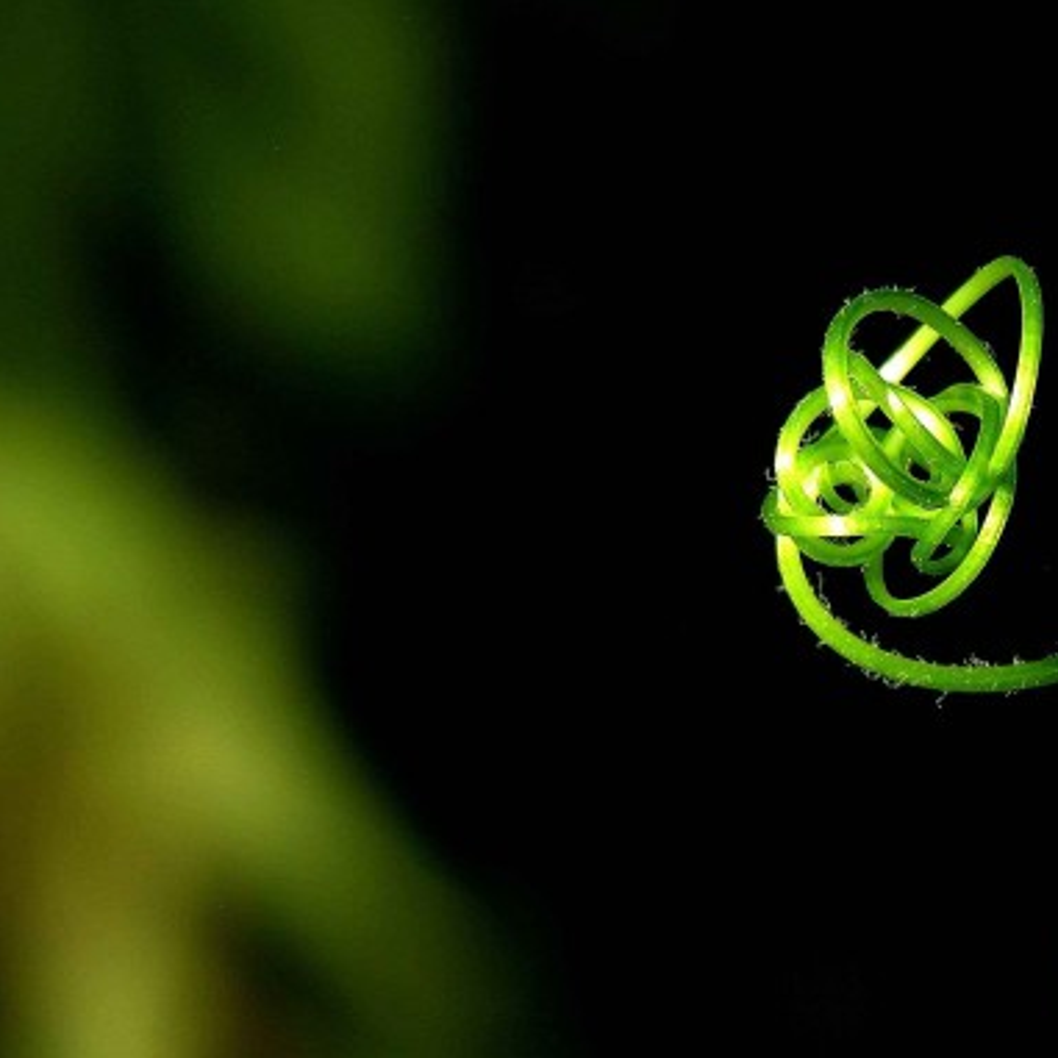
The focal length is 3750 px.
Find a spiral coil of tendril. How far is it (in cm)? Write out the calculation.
Pixel: (909, 445)
Opposite edges: (851, 565), (998, 259)
Apparent size = √((998 - 851)² + (565 - 259)²) = 339 px
True size ≈ 1.6 cm
Distance = focal length × true size / apparent size = 3750 × 1.6 / 339 = 17.7 cm
